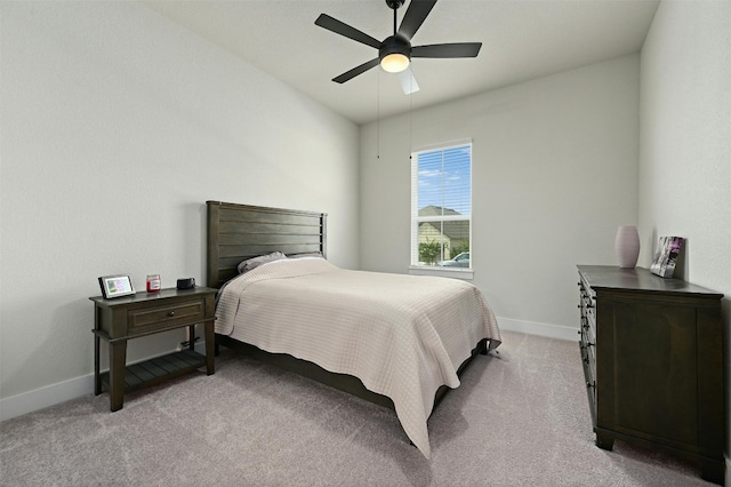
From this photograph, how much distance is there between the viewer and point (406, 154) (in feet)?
14.6

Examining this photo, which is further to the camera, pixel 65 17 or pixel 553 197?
pixel 553 197

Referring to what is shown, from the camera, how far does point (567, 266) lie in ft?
11.0

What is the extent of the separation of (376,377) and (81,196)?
2.38m

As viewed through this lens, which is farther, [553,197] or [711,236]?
[553,197]

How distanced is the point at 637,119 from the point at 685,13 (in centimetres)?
142

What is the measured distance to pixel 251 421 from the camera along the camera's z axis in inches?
72.3

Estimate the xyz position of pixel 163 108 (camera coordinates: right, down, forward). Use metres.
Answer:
(-1.72, -1.16, 2.59)

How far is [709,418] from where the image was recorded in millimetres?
1359

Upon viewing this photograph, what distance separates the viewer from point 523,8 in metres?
2.41

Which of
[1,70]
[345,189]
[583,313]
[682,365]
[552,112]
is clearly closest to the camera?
[682,365]

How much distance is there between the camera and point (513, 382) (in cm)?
234

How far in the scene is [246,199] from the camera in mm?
3236

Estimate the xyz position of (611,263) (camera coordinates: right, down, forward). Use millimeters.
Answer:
(2547, 207, 3133)

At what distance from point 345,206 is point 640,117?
3.52 meters

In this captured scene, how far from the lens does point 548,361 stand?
271 cm

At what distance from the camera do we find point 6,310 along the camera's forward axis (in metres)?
1.85

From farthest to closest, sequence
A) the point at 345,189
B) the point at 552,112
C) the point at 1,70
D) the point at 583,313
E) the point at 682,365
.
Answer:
the point at 345,189 > the point at 552,112 > the point at 583,313 > the point at 1,70 > the point at 682,365

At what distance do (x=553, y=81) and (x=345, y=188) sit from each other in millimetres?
2900

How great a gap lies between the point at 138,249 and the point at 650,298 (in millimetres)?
3360

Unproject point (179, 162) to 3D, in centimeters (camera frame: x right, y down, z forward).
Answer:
(-165, -72, 269)

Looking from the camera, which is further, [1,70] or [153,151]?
[153,151]

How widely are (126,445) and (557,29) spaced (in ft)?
14.1
